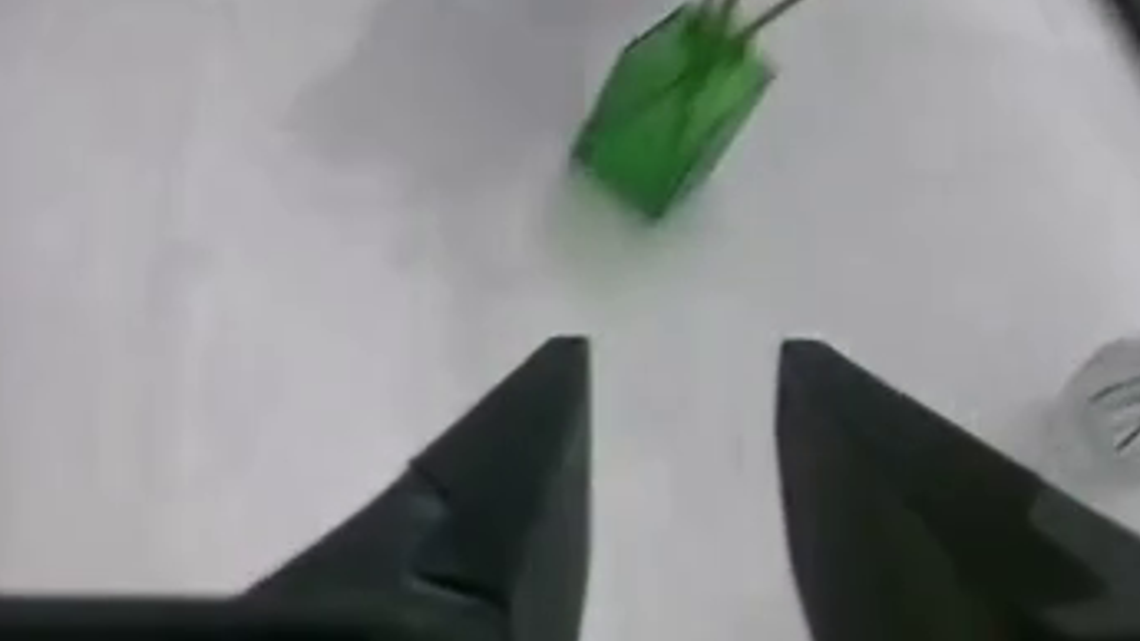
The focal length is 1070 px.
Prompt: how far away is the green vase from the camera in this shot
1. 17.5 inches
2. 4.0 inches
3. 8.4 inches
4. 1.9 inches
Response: 1.

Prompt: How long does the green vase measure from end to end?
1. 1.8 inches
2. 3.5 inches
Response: 2.

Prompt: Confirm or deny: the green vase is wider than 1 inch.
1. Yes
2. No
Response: 1.

